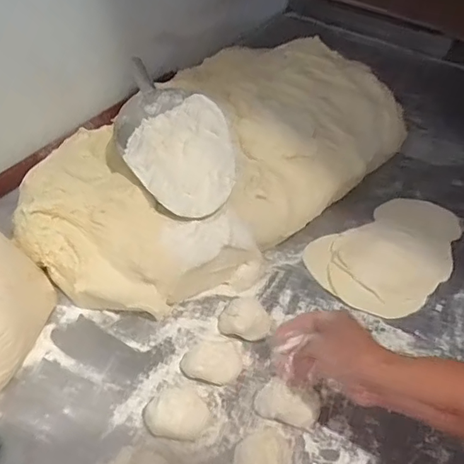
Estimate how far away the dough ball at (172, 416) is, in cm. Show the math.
Edge pixels: (142, 413), (210, 413)
Actual size ≈ 7.1 cm
Size in the image = 210 - 142 = 68 px
Focal length ≈ 490 px
Distance from the camera = focal length · actual size / size in the image = 490 · 7.1 / 68 = 51.2 cm
